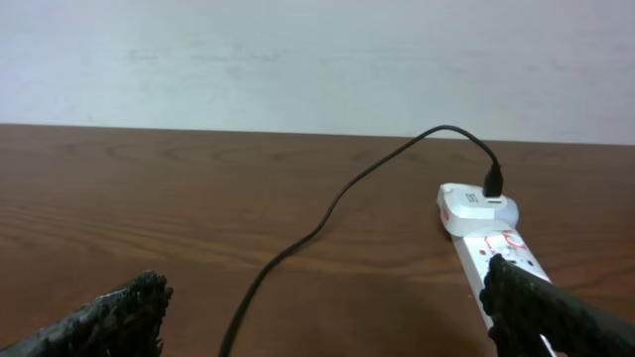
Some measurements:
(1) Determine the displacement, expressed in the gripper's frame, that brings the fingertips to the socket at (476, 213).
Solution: 157 millimeters to the right, 92 millimeters down, 200 millimeters forward
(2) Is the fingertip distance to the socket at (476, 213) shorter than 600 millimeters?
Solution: yes
